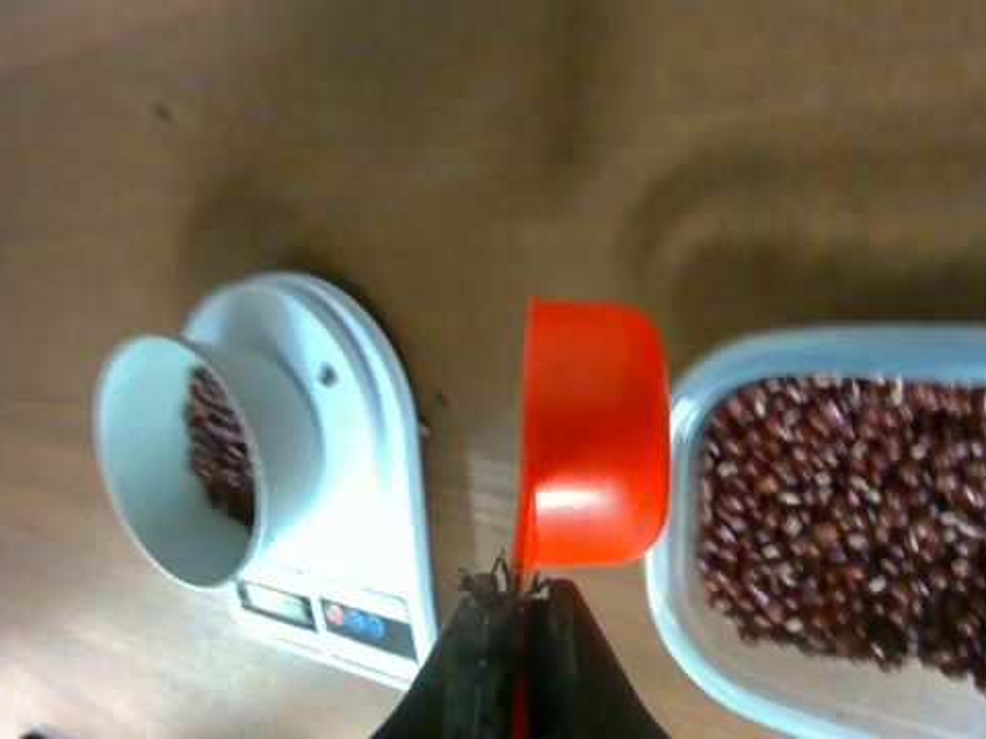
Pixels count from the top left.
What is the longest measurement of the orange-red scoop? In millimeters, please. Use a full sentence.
The length of the orange-red scoop is about 51 mm.
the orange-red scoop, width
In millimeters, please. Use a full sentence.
The real-world width of the orange-red scoop is close to 28 mm.
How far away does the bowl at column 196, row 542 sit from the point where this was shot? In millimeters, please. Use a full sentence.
The bowl at column 196, row 542 appears at a camera distance of 335 mm.
